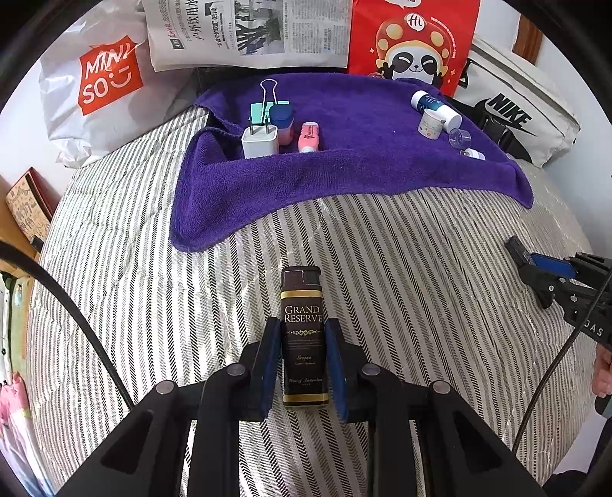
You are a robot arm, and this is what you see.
* **closer to camera (the pink highlighter near (308, 136) vs the brown lighter near (301, 294)):** The brown lighter.
* **the blue-capped jar near (282, 122) camera distance:** 16.9 centimetres.
* **nearer item, the white plug near (260, 143) vs the white bottle near (436, 104):** The white plug.
* **the surface at (450, 260) camera depth:** 15.0 centimetres.
* **the purple towel near (344, 172) distance from viewpoint:** 15.4 centimetres.
* **the striped bedcover near (152, 306) depth from viewpoint:** 12.9 centimetres.
* **Distance (the pink highlighter near (308, 136), the striped bedcover near (152, 306)):** 17.0 centimetres.
* **the surface at (200, 341) z-depth:** 12.1 centimetres.
